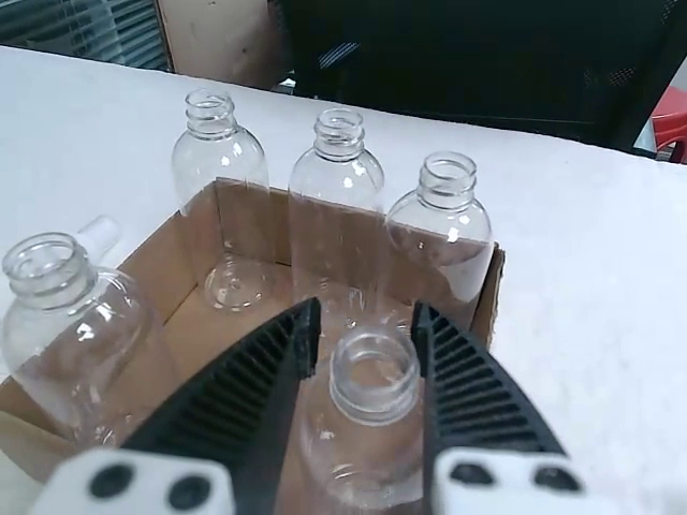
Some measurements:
From this vantage point, how far off is the spot at 54,203? Use millimetres. 392 mm
Of the spot at 544,210 and the spot at 542,378, which is a longer way from the camera? the spot at 544,210
Estimate the camera's range to the spot at 618,344. Use millimetres. 271 mm
Depth reading at the spot at 671,294? Use millimetres. 304 mm
distance from the spot at 671,294 to the spot at 583,306? Use millimetres. 61 mm
I want to know how far the spot at 54,203 is from the spot at 613,328. Use millimetres. 409 mm
What's the distance to the spot at 613,328 from the camera position? Use millimetres. 281 mm
